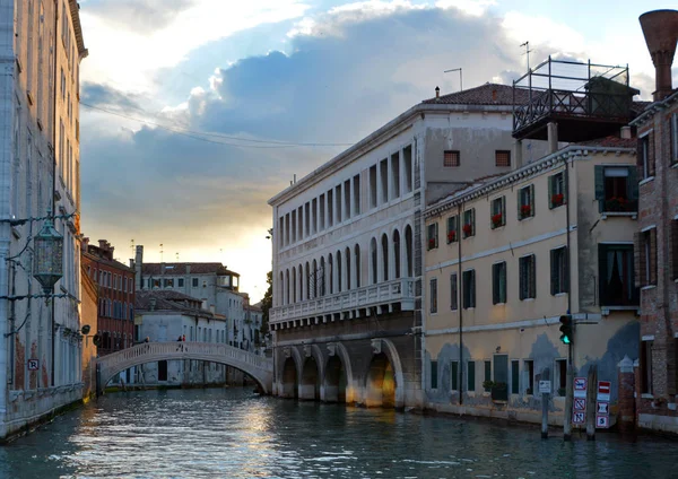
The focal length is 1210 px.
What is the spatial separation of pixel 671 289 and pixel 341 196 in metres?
28.7

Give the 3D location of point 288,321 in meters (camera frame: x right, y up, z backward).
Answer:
(-2.63, -4.28, -63.25)

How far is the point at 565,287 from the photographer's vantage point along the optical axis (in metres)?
32.6

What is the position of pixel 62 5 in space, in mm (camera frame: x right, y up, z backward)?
(-9788, 8307, -42875)

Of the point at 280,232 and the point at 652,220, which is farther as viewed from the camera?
the point at 280,232

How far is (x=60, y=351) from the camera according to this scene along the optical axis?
142ft

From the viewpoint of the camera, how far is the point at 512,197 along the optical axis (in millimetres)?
36125

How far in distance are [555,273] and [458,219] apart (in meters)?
7.88

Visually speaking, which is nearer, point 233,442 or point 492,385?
point 233,442

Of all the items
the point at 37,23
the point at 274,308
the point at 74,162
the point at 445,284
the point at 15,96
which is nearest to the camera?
the point at 15,96

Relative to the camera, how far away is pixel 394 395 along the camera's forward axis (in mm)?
48312

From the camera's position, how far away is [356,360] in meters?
52.3

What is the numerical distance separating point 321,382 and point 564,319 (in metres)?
32.2

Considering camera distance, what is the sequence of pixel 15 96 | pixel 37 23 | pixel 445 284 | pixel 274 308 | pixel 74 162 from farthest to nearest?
pixel 274 308, pixel 74 162, pixel 445 284, pixel 37 23, pixel 15 96

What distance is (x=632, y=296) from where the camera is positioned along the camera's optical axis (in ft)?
104

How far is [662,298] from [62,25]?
24379 millimetres

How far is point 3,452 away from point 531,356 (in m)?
15.9

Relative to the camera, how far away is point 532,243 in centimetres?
3466

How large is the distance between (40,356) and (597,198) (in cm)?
1546

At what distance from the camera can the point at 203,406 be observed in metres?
56.4

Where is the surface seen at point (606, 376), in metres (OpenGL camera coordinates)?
(7.00, -3.60, -31.72)

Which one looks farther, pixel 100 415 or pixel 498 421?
pixel 100 415

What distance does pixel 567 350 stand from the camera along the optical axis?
32188mm
